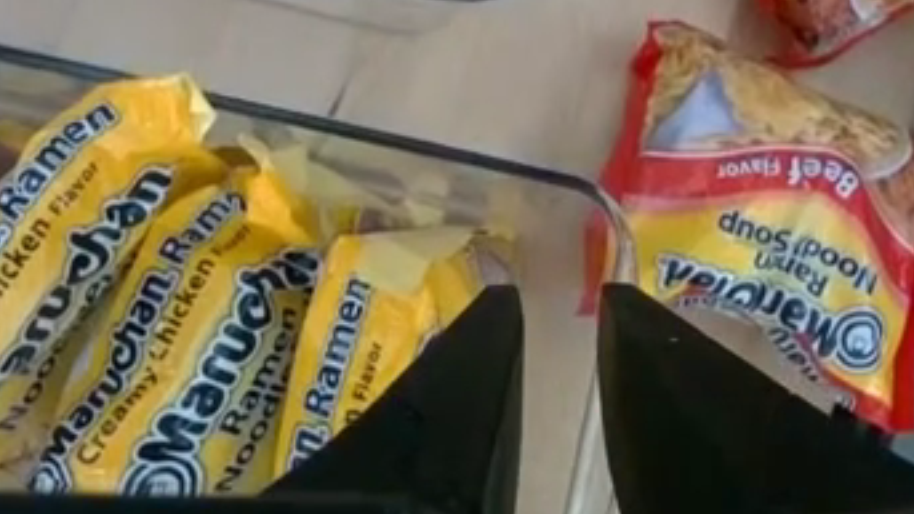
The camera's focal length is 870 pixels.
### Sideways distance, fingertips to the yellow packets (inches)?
left by 4.7

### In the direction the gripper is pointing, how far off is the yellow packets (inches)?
3.1

